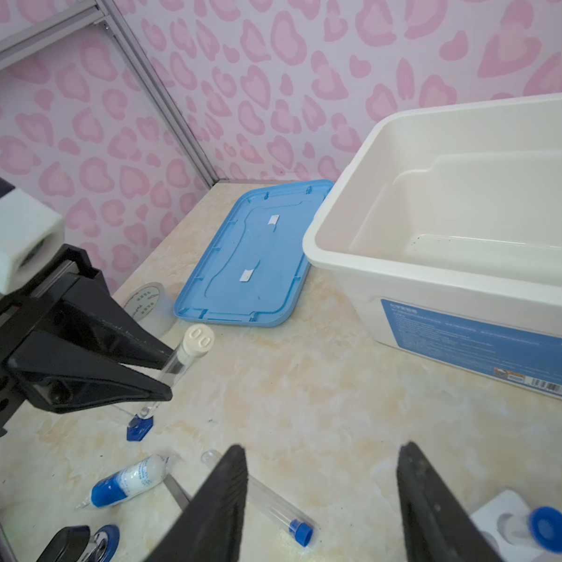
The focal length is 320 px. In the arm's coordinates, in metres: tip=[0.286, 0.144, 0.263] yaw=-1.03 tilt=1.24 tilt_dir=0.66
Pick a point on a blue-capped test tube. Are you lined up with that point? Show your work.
Blue-capped test tube: pixel (279, 510)
Going straight down, the gripper lands at: (416, 549)
Offset right in the picture ≈ -0.132 m
Offset up in the picture ≈ 0.035 m
Picture right, in the arm's axes = (cos(yaw), sin(yaw)) = (cos(-1.03), sin(-1.03)) = (0.515, -0.857)
Picture up, in the arm's axes = (-sin(yaw), cos(yaw)) = (0.857, 0.515)
Move = offset right × picture right + offset up × picture up = -0.132 × (0.515, -0.857) + 0.035 × (0.857, 0.515) = (-0.038, 0.131) m
New position = tip + move = (0.286, 0.144) + (-0.038, 0.131) = (0.248, 0.275) m
Length of the move = √((-0.038)² + 0.131²) = 0.136 m
Lined up (within 0.02 m)? 0.136 ≥ 0.02, so no
